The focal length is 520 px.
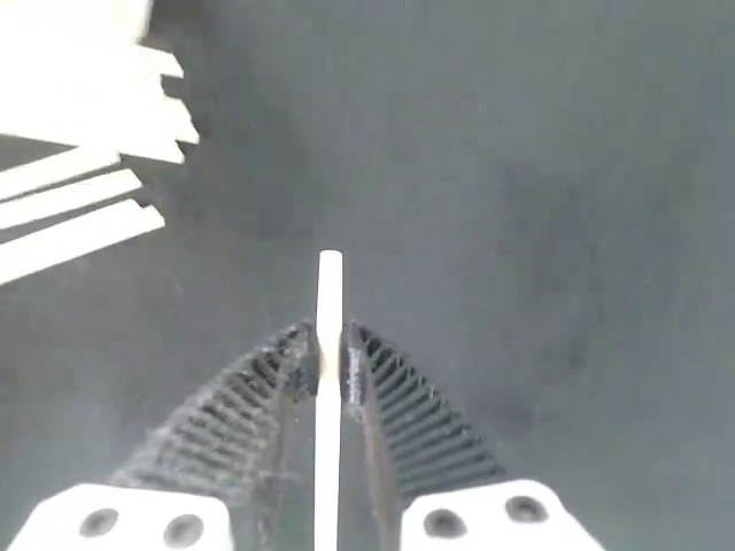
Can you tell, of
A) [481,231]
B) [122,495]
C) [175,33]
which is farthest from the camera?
[481,231]

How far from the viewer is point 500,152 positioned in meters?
0.27

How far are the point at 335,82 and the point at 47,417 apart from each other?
0.22 metres

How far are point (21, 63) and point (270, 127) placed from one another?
0.368 feet

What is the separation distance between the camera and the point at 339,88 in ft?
0.84

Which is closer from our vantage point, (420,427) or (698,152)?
(420,427)

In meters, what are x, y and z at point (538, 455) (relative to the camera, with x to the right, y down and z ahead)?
(0.102, 0.108, 0.301)

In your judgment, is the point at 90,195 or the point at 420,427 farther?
the point at 90,195

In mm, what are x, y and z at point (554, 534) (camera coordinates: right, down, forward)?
(27, 37, 73)

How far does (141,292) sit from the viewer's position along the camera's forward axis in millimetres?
255

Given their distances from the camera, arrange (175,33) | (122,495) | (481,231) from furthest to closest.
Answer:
(481,231) > (175,33) > (122,495)

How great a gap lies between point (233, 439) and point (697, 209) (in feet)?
0.99

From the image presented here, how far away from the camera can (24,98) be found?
0.23 meters

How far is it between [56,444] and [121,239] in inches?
4.22

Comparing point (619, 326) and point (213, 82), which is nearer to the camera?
point (213, 82)

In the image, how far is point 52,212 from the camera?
0.24 m

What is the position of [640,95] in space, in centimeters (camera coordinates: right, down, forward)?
(14.9, -9.1, 28.0)

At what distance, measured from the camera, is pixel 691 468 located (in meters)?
0.32

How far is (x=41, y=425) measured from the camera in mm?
256

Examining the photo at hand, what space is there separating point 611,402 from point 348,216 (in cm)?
18.8

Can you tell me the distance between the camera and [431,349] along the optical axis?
282 mm

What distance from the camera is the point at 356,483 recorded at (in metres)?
0.28

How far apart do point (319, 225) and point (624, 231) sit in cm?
16.9
